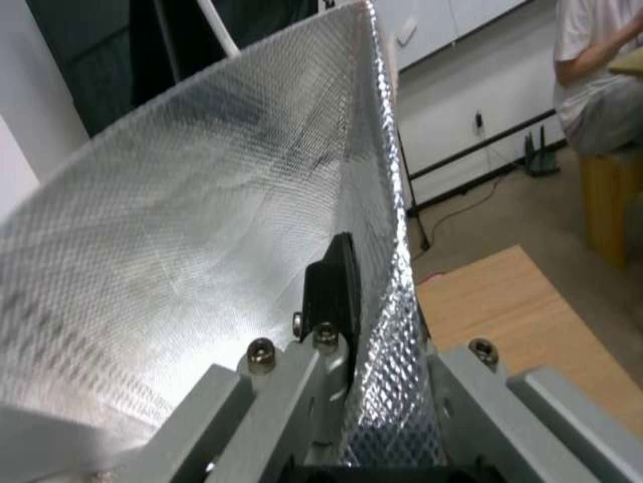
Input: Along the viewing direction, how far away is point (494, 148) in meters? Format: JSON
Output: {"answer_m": 2.53}
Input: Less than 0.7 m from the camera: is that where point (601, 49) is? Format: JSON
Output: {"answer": false}
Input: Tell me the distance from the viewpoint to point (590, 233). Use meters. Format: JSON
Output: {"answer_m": 1.57}
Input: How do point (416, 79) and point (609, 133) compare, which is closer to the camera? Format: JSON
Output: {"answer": "point (609, 133)"}
